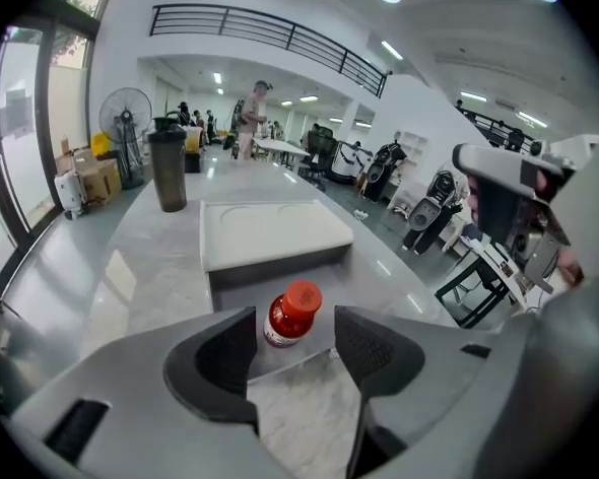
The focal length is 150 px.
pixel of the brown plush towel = Not visible.
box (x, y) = (x=269, y=236)
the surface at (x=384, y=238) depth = 2.17 m.
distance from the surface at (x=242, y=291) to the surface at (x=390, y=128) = 5.11 m.
